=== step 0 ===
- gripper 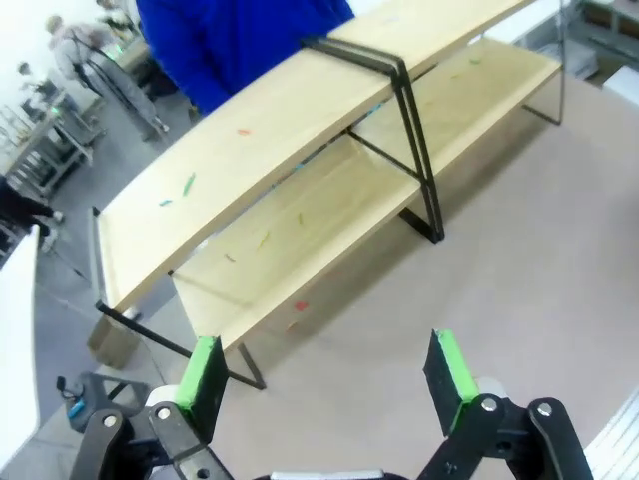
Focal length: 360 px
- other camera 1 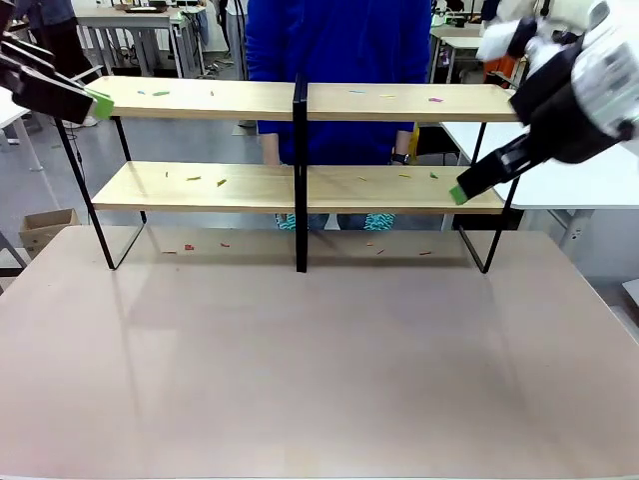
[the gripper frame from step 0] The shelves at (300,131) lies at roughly 0.368 m from the camera.
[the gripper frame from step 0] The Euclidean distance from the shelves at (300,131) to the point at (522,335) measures 0.435 m.
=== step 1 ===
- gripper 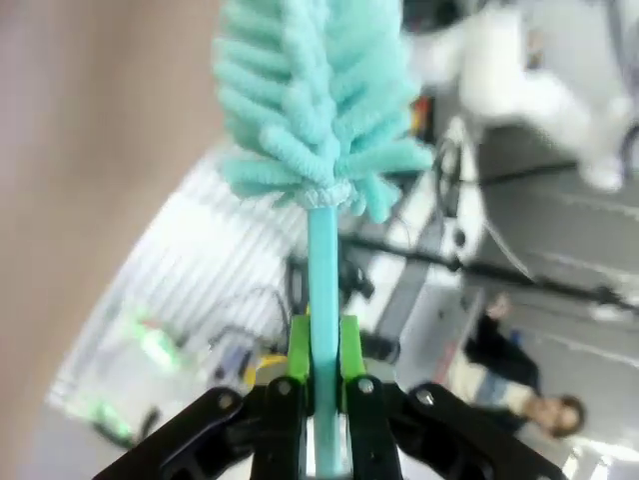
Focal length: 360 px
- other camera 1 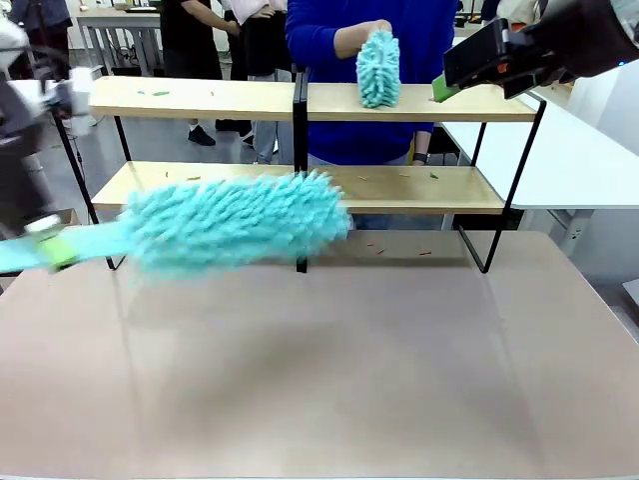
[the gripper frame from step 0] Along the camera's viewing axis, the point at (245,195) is 0.352 m out.
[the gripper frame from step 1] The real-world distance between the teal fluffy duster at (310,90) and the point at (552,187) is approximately 3.163 m.
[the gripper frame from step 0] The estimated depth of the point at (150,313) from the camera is 1.861 m.
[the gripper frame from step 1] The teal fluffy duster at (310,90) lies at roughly 0.094 m from the camera.
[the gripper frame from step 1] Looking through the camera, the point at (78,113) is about 0.305 m away.
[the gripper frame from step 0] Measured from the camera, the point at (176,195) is 0.393 m away.
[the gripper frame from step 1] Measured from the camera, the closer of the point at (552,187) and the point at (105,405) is the point at (105,405).
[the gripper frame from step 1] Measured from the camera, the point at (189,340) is 0.596 m away.
